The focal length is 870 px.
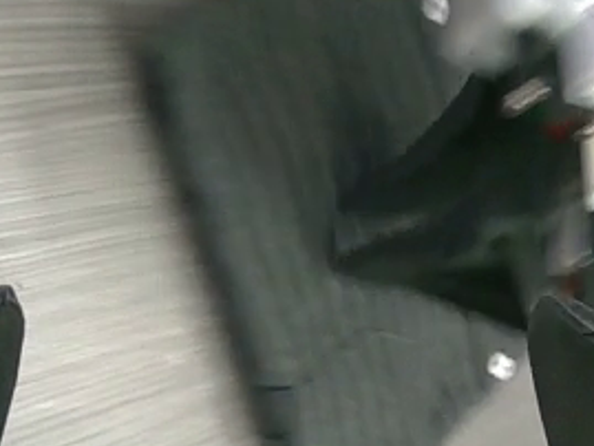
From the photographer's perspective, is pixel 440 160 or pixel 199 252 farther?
pixel 199 252

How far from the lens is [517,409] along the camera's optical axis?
48.9 centimetres

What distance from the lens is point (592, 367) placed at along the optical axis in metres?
0.121

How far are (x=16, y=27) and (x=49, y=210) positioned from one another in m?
0.061

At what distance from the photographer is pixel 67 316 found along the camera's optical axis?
0.297 m

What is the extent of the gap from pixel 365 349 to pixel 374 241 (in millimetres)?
62

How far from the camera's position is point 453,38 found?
0.201 m

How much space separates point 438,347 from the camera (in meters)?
0.396

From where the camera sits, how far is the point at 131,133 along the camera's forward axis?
0.311m

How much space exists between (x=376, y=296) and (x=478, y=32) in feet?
0.618

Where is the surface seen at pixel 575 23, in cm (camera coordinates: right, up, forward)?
(6.1, 4.4, 18.7)

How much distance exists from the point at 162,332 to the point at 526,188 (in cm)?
15.2

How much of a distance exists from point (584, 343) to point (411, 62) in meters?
0.272

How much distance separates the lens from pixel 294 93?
1.127 feet

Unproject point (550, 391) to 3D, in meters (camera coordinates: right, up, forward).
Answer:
(0.040, -0.027, 0.138)

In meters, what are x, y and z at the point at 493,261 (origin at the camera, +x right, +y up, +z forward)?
(0.064, -0.012, 0.281)

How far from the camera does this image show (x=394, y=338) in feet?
1.228

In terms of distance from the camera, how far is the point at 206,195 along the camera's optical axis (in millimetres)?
324

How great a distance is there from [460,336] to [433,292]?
9.0 centimetres

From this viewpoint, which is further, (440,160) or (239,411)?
(239,411)
